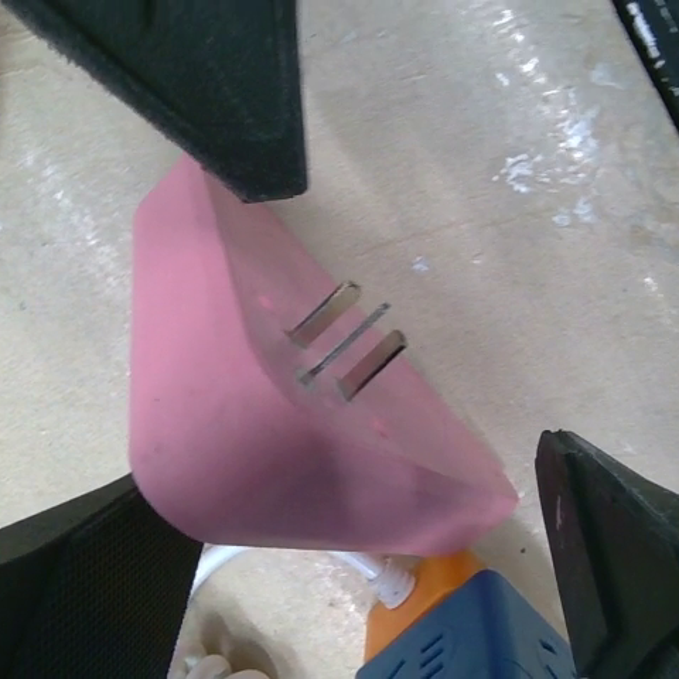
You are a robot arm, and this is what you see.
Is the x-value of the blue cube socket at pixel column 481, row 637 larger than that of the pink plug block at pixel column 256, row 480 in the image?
yes
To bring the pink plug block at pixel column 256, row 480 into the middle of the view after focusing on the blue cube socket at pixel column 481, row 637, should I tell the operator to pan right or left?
left
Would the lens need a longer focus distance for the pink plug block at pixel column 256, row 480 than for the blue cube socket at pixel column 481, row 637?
no
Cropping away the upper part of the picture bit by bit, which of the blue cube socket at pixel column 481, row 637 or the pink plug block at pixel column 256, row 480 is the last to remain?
the blue cube socket
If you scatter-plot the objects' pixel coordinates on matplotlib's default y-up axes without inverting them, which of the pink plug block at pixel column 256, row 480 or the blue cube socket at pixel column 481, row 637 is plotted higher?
the blue cube socket
